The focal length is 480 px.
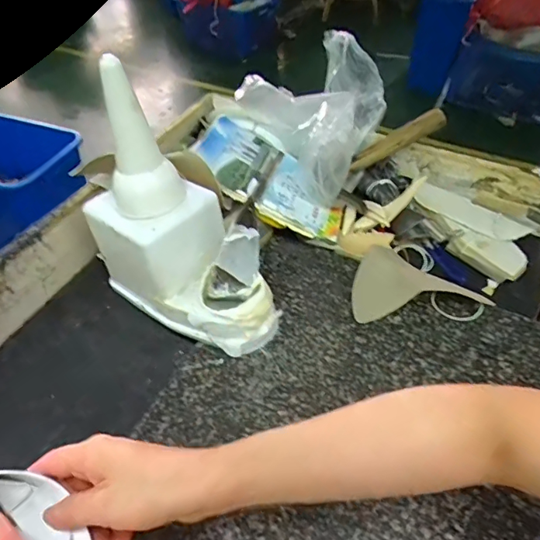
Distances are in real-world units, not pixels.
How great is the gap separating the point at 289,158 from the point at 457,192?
232 mm

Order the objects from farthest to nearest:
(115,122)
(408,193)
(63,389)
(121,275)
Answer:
1. (408,193)
2. (121,275)
3. (63,389)
4. (115,122)

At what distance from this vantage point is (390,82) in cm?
220.0

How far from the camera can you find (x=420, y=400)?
1.104ft

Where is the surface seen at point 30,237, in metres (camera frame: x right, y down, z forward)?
(-0.257, -0.035, 0.515)

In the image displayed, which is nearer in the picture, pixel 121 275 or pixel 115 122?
pixel 115 122

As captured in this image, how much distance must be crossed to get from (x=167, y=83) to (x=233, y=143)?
7.448 feet

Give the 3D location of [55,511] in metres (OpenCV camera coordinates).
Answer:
(-0.146, 0.165, 0.327)

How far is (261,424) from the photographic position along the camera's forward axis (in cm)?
44.7

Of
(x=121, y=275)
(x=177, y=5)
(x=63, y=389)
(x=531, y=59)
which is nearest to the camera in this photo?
(x=63, y=389)

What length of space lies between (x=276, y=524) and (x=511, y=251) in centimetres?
41.2

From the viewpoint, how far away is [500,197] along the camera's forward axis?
0.63 m

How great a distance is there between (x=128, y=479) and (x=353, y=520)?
7.58 inches

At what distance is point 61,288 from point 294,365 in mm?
300

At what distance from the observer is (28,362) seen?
1.673 ft

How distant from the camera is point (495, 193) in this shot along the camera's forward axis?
0.63 metres

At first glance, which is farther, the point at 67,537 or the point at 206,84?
the point at 206,84

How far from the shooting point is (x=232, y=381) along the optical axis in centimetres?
47.8

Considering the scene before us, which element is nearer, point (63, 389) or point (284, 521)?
point (284, 521)

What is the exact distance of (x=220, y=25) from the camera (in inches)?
94.65

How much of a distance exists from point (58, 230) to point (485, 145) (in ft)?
6.67

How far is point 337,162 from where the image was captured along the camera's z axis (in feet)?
1.87

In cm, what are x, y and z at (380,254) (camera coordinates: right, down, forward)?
(13.1, -1.9, 56.9)
